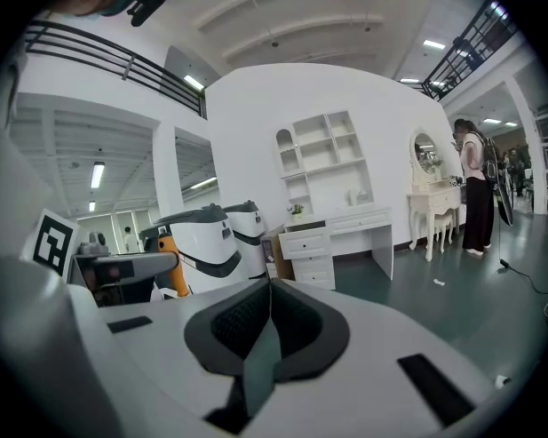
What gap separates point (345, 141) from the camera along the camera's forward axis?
142.7 cm

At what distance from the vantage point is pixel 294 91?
4.910ft

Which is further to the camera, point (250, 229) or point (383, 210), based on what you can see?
point (250, 229)

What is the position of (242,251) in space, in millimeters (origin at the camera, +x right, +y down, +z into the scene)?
(-333, 354, 1407)

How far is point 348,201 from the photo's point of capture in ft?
5.20

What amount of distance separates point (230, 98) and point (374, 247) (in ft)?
10.63

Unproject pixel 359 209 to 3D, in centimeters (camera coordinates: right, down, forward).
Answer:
(84.3, -9.3, 120.4)

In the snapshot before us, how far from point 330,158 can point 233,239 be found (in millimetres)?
1499

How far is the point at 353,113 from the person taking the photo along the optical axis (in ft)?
4.40

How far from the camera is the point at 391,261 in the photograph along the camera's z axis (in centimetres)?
104.4

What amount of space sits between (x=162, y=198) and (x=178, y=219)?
88.9 centimetres

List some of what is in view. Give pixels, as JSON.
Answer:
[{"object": "person", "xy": [477, 187]}]

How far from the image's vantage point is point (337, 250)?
1.75 metres

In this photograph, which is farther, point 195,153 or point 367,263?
point 195,153

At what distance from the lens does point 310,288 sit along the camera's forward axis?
9.3cm

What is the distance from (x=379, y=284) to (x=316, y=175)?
1.44m

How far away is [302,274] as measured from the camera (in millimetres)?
1308
